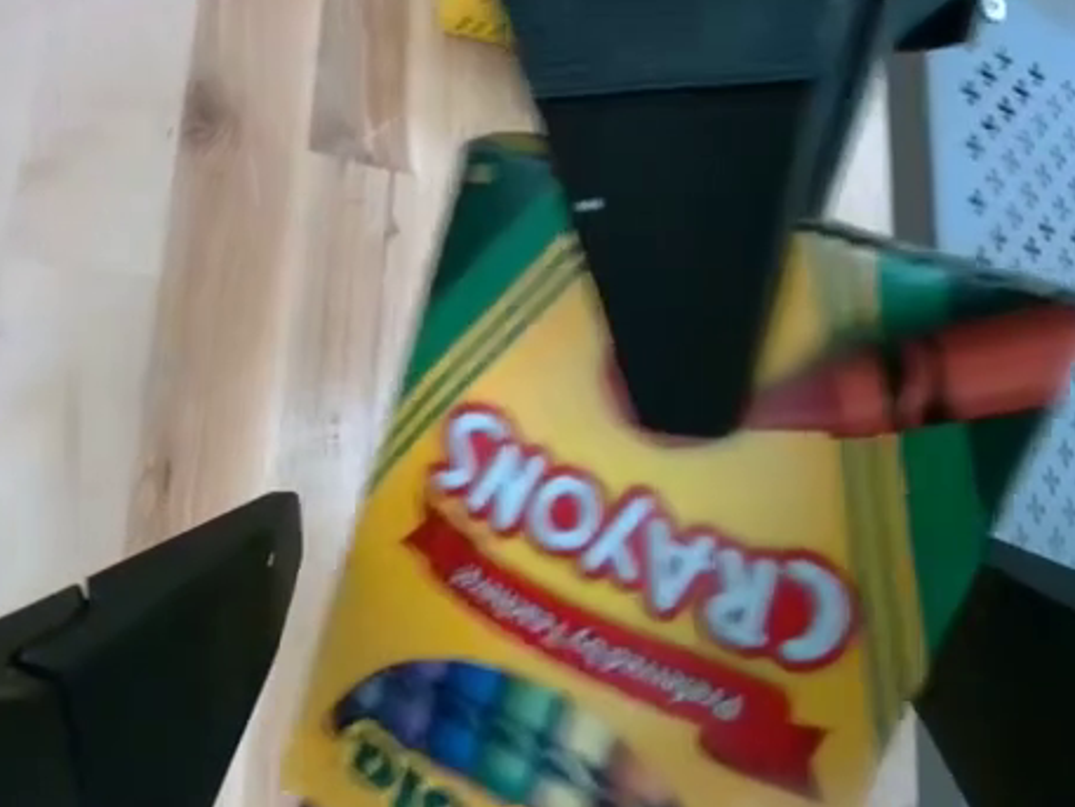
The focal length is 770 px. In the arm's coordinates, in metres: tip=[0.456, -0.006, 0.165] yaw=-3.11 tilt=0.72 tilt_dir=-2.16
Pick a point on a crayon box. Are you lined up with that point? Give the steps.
Crayon box: pixel (638, 622)
Spot straight below the gripper: (582, 524)
Offset right in the picture ≈ -0.009 m, ignoring height (the point only appears right of the landing spot because of the viewpoint)
Offset up in the picture ≈ -0.012 m
Picture right, in the arm's axes = (cos(yaw), sin(yaw)) = (cos(-3.11), sin(-3.11)) = (-1.000, -0.032)
Picture up, in the arm's axes = (-sin(yaw), cos(yaw)) = (0.032, -1.000)
Move = offset right × picture right + offset up × picture up = -0.009 × (-1.000, -0.032) + (-0.012) × (0.032, -1.000) = (0.009, 0.012) m
Target = tip + move = (0.456, -0.006) + (0.009, 0.012) = (0.465, 0.006) m
Distance to move = √(0.009² + 0.012²) = 0.015 m
Lined up (within 0.02 m)? 0.015 < 0.02, so yes
